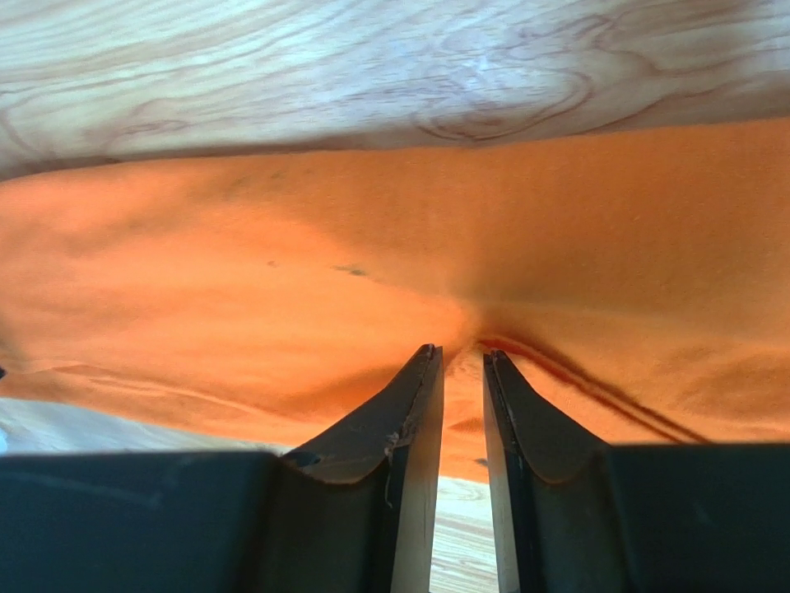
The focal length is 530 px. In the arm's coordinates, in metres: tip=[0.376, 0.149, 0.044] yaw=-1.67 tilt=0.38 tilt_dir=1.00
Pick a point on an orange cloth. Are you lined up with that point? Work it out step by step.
Orange cloth: pixel (727, 277)
Where the gripper would land: (476, 323)
Gap right in the picture: about 0.060 m
Gap up in the picture: about 0.036 m
Picture right, in the arm's axes = (cos(yaw), sin(yaw)) = (cos(-1.67), sin(-1.67)) = (-0.099, -0.995)
Picture up, in the arm's axes = (-sin(yaw), cos(yaw)) = (0.995, -0.099)
Move = gap right * picture right + gap up * picture up = 0.060 * (-0.099, -0.995) + 0.036 * (0.995, -0.099) = (0.030, -0.063) m
Target = tip + move = (0.376, 0.149) + (0.030, -0.063) = (0.406, 0.086) m
Length of the move = sqrt(0.030^2 + (-0.063)^2) = 0.070 m
Lined up (within 0.02 m)? 0.070 >= 0.02, so no
